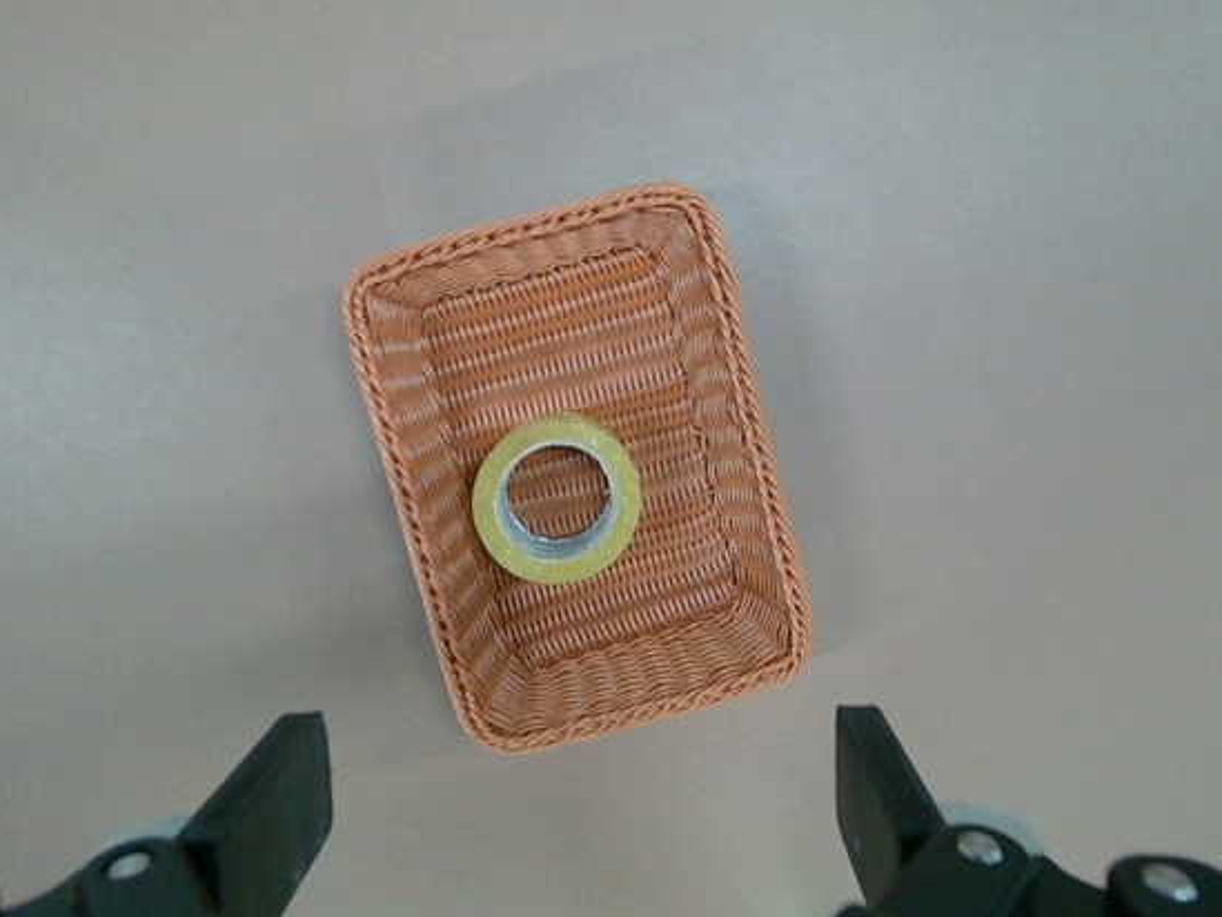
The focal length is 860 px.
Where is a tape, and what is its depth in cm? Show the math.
Location: (553, 561)
Edge pixels: (472, 498), (639, 498)
Span in pixels = 639 - 472 = 167 px
Actual span ≈ 11.2 cm
Depth = focal length × actual span / span in pixels = 860 × 11.2 / 167 = 57.7 cm
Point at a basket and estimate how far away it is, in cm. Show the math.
Location: (593, 308)
Edge pixels: (517, 222), (652, 718)
Span in pixels = √((652 - 517)² + (718 - 222)²) = 514 px
Actual span ≈ 33.9 cm
Depth = focal length × actual span / span in pixels = 860 × 33.9 / 514 = 56.7 cm
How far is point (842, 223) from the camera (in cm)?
60.0
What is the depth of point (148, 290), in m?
0.589
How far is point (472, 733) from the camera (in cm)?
57.4
